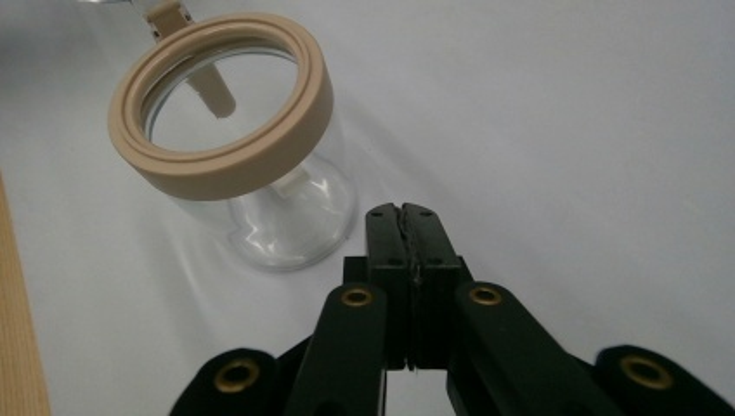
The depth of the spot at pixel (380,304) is three inches.
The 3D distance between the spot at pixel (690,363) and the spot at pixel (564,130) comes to five inches.
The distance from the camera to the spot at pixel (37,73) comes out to twelve inches.
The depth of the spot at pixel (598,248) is seven inches.
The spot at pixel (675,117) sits nine inches from the camera.
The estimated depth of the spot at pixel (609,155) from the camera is eight inches.
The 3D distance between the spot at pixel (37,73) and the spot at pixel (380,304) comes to fifteen inches.
